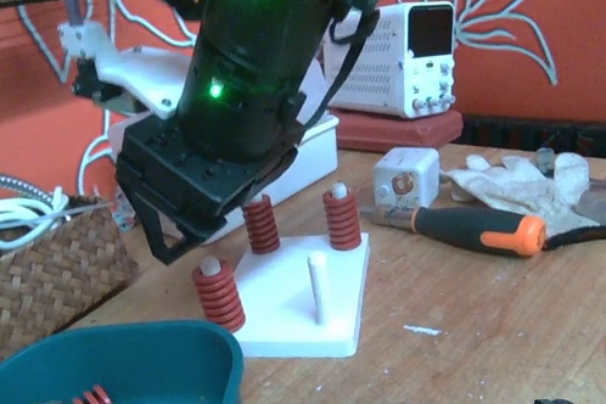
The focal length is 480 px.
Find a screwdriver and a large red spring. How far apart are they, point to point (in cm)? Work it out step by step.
Screwdriver: at (491, 231), depth ≈ 40.6 cm
Large red spring: at (212, 275), depth ≈ 34.1 cm
Offset in the image plane ≈ 23.0 cm
Depth offset = 40.6 - 34.1 = 6.5 cm
Distance = √(offset in the image plane² + depth offset²) = √(23.0² + 6.5²) = 23.9 cm
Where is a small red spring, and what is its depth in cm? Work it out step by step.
Location: (258, 213)
Edge pixels: (246, 229), (275, 221)
Span in the image = √((275 - 246)² + (229 - 221)²) = 30 px
True span ≈ 2.9 cm
Distance = focal length × true span / span in the image = 480 × 2.9 / 30 = 46.4 cm
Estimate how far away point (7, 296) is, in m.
0.379
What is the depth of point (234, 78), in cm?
21.8
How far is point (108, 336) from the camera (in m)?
0.306
